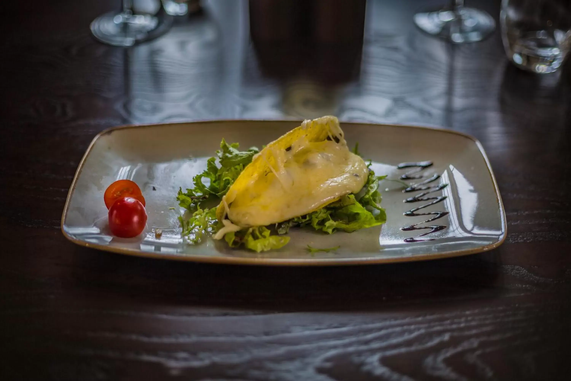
<question>Determine whether the red cherry tomato at (127, 217) is narrower than 6 cm. Yes or no?</question>
<answer>yes</answer>
<question>How long is the salad greens at (262, 234), as best you can tell?</question>
<answer>14.7 cm</answer>
